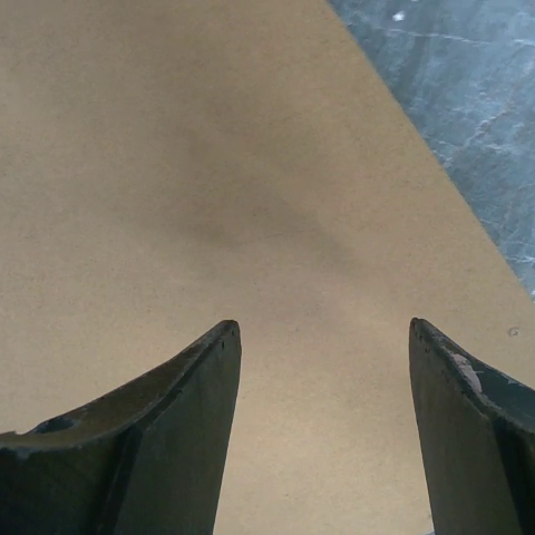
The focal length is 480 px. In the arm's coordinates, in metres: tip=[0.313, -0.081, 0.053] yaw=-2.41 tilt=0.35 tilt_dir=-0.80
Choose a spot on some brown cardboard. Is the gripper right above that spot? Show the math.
Brown cardboard: pixel (71, 201)
Going straight down, the gripper lands at: (324, 260)
Error right in the image ≈ -0.090 m
Error up in the image ≈ 0.026 m
Image right, in the arm's axes = (cos(yaw), sin(yaw)) = (cos(-2.41), sin(-2.41)) = (-0.744, -0.668)
Image up, in the arm's axes = (-sin(yaw), cos(yaw)) = (0.668, -0.744)
Move = error right * image right + error up * image up = -0.090 * (-0.744, -0.668) + 0.026 * (0.668, -0.744) = (0.084, 0.041) m
New position = tip + move = (0.313, -0.081) + (0.084, 0.041) = (0.397, -0.040) m
Distance to move = sqrt(0.084^2 + 0.041^2) = 0.093 m
Lined up (within 0.02 m)? 0.093 >= 0.02, so no
